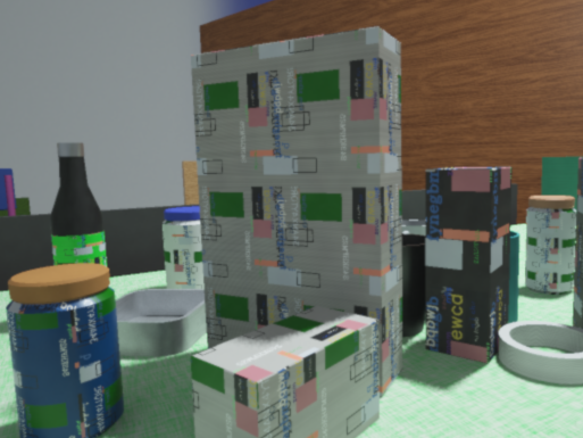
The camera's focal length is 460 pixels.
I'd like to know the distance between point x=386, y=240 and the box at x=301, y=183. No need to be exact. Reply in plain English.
Somewhere around 89 mm.

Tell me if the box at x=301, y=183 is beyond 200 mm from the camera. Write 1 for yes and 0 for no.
1

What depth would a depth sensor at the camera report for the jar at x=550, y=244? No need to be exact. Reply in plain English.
624 mm or so.

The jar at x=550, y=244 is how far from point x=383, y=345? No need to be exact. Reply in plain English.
About 386 mm, straight-line.

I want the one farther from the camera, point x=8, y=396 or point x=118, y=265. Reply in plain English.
Farther: point x=118, y=265

